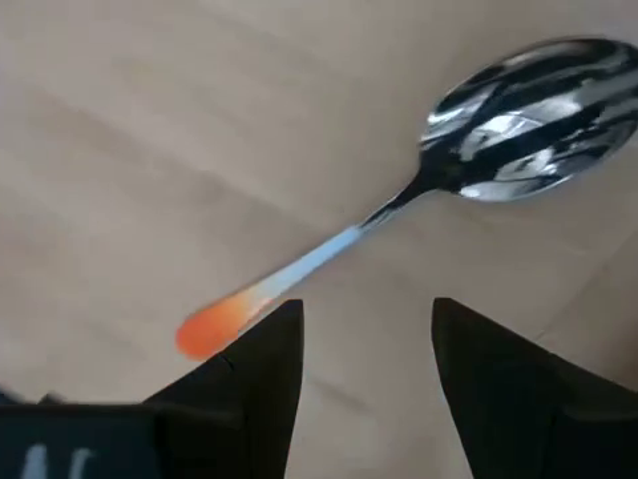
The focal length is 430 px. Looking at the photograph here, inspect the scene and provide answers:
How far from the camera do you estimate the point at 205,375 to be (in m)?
0.07

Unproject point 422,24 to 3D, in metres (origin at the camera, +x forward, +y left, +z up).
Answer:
(0.096, -0.023, 0.049)

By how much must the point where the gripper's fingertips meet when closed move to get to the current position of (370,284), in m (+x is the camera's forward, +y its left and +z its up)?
(0.023, -0.004, 0.005)

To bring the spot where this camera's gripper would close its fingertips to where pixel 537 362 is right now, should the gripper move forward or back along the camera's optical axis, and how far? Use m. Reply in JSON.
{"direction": "back", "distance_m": 0.040}

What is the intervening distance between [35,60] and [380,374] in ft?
0.49

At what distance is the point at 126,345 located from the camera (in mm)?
186

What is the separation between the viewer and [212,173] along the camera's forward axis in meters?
0.13

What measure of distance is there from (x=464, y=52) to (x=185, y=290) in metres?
0.12

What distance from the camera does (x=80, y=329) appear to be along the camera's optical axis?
0.629 ft

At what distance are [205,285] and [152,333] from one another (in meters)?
0.04

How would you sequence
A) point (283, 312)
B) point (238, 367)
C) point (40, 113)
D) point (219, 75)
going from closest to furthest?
1. point (238, 367)
2. point (283, 312)
3. point (219, 75)
4. point (40, 113)

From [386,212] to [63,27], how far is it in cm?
10.8

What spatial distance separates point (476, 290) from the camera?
4.78 inches

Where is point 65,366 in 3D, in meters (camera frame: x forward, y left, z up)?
(0.210, 0.125, -0.063)

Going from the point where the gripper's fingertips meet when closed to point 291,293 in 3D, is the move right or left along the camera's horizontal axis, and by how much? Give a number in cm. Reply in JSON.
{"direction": "left", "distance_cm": 2.1}

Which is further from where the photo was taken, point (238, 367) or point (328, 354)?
point (328, 354)

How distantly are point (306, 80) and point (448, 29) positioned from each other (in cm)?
3.6

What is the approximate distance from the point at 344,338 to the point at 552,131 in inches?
3.50

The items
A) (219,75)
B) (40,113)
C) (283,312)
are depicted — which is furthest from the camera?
(40,113)

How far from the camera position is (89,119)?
0.14m

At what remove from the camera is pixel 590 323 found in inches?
4.53

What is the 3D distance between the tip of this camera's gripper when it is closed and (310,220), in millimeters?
35

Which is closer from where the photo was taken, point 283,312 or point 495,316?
point 283,312

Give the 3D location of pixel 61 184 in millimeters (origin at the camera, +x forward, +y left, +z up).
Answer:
(154, 92, 20)

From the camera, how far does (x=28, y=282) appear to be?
18.8 centimetres

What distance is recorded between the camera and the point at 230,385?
0.205ft

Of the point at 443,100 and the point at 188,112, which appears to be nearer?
the point at 443,100
